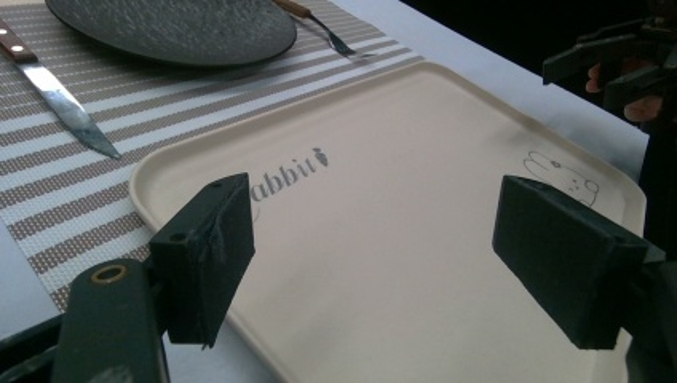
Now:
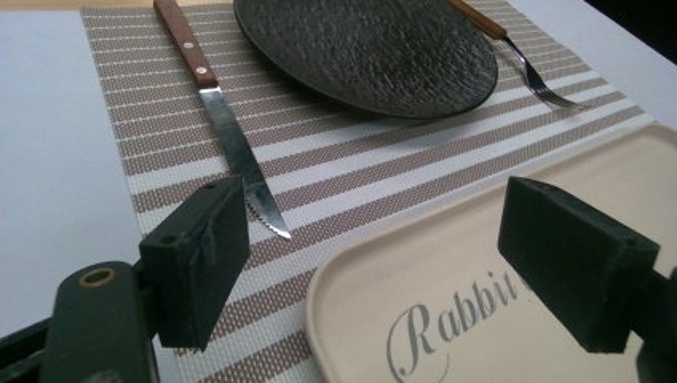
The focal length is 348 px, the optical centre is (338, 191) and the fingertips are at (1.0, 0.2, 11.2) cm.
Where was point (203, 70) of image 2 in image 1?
[19, 48]
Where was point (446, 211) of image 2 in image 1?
[255, 121]
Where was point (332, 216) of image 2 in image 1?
[160, 141]
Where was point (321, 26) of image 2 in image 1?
[142, 15]
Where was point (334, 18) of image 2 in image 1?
[154, 9]
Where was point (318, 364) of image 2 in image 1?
[151, 229]
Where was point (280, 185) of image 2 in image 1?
[110, 126]
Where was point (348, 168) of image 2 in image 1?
[173, 110]
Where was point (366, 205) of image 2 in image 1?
[190, 131]
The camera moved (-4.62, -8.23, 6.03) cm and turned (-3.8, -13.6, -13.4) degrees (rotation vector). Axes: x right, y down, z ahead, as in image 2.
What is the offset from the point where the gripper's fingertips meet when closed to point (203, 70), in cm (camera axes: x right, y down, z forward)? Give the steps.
In image 1: (19, 48)
Lens distortion: small
Corrected for the turn = (19, 48) rotated by (3.8, 13.6, 13.4) degrees = (175, -9)
Disparity in y = -9 - 70 = -79 px
Pixels from centre = -9 - 191 = -200 px
Depth = (focal length · move down - pixels from centre · move ahead) / disparity = (348 · (-8.23) - (-200) · 6.03) / (-79) = (-2864.04 - (-1206)) / (-79) = -1658.04 / (-79) = 21.0 cm
Right of the camera ≈ -8.2 cm
Down from the camera ≈ -7.4 cm
Offset = (right, down, depth) - fingertips = (-8.2, -7.4, 21.0) - (1.0, 0.2, 11.2) = (-9.2, -7.6, 9.8) cm
Would closing now pinch that exact spot? no
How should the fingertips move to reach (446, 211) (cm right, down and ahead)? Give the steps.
In image 1: (255, 121)
Lens distortion: small
Corrected for the turn = (255, 121) rotated by (3.8, 13.6, 13.4) degrees = (359, 91)
Disparity in y = 91 - 211 = -120 px
Pixels from centre = 91 - 191 = -100 px
Depth = (focal length · move down - pixels from centre · move ahead) / disparity = (348 · (-8.23) - (-100) · 6.03) / (-120) = (-2864.04 - (-603)) / (-120) = -2261.04 / (-120) = 18.8 cm
Right of the camera = (x - centre x) · depth / focal length = (446 - 338) · 18.8 / 348 = 5.8 cm
Down from the camera = (y - centre y) · depth / focal length = (211 - 191) · 18.8 / 348 = 1.1 cm
Offset = (right, down, depth) - fingertips = (5.8, 1.1, 18.8) - (1.0, 0.2, 11.2) = (4.8, 0.9, 7.6) cm
Would closing now pinch that exact spot? no
